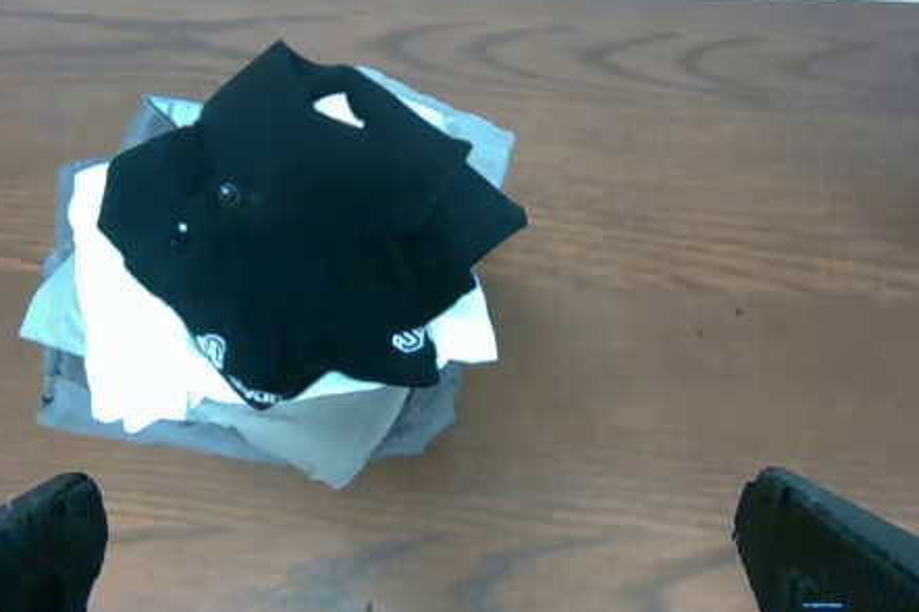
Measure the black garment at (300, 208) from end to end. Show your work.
Physical span ≈ 20.7 cm
Opposite edges: (206, 104), (433, 356)
Span in pixels = √((433 - 206)² + (356 - 104)²) = 339 px
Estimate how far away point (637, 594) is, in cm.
42.1
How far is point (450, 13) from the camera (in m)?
0.67
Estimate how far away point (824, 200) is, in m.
0.57
